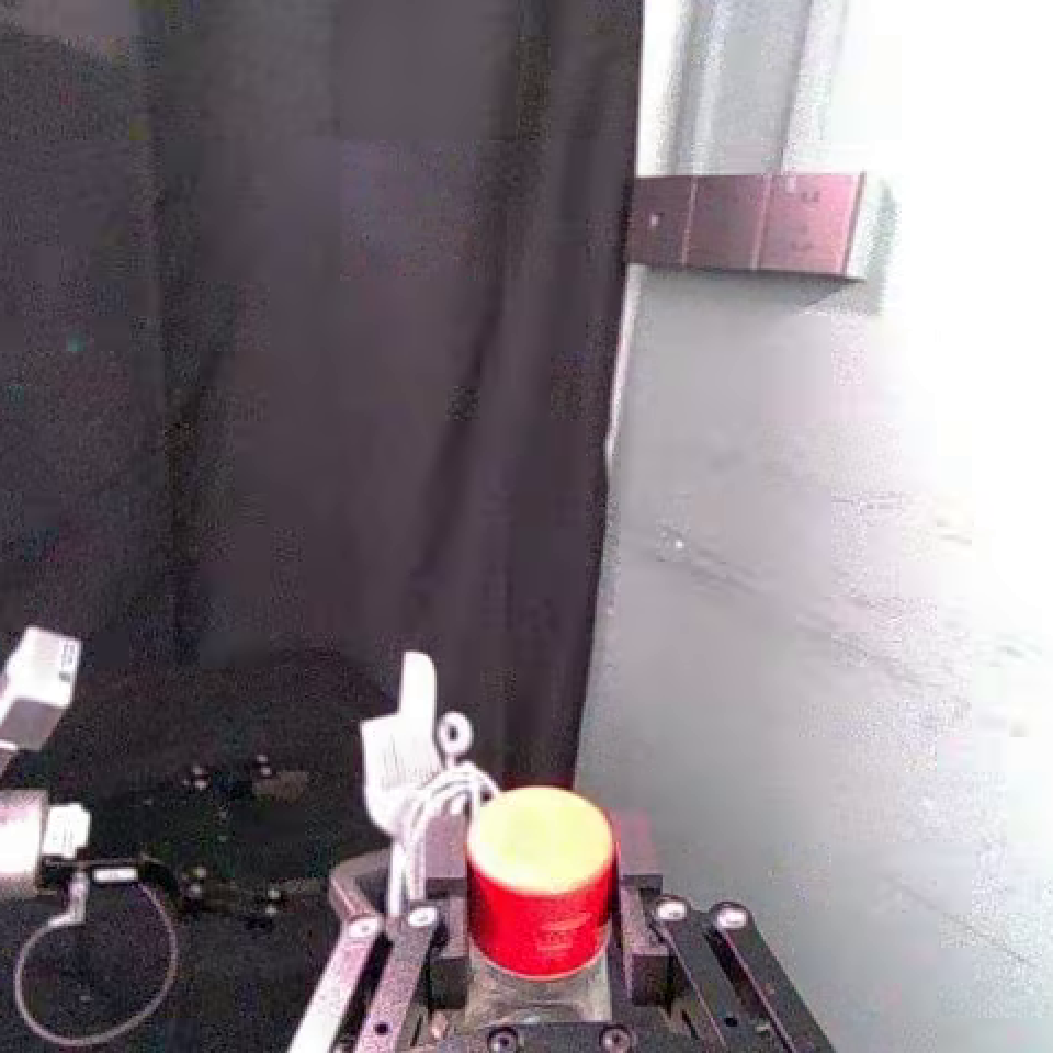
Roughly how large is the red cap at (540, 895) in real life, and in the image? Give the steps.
Physical span ≈ 3.5 cm
Opposite edges: (540, 788), (540, 977)
Apparent span = 977 − 788 = 189 px
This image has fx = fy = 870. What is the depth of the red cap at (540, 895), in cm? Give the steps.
Depth = focal length × physical span ÷ apparent span = 870 × 3.5 ÷ 189 = 16.1 cm
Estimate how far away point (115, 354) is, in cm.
78.3
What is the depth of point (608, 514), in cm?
104.6
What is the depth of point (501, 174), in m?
0.897
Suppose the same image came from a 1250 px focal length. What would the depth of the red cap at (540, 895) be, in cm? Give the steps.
Depth = focal length × physical span ÷ apparent span = 1250 × 3.5 ÷ 189 = 23.1 cm
